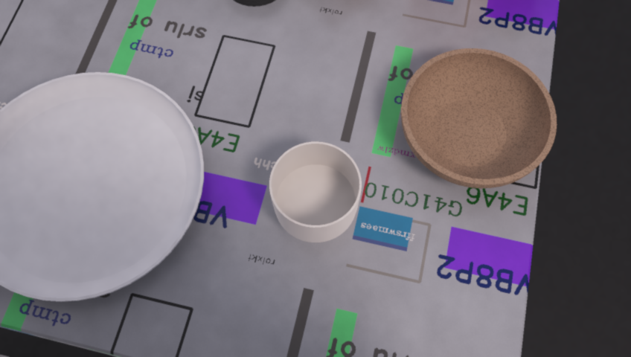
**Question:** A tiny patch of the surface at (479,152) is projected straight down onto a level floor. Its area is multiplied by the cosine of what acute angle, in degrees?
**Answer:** About 0 deg.

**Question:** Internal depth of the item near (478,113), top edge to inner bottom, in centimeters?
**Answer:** About 3.5 cm.

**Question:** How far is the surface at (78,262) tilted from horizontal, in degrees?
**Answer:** About 0 deg.

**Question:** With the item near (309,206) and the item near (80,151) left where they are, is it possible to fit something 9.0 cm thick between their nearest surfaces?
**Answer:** No.

